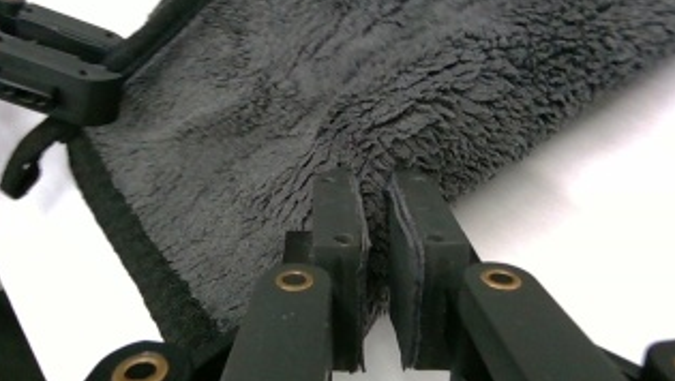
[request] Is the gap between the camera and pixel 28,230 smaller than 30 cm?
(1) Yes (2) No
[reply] 1
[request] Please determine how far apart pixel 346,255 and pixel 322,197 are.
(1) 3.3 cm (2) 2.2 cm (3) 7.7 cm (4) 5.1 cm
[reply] 2
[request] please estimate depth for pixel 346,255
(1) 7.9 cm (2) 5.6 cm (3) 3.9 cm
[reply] 1
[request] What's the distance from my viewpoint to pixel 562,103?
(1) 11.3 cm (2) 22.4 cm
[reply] 1
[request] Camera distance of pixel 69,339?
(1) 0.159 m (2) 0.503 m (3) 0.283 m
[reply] 1
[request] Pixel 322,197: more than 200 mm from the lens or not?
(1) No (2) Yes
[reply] 1
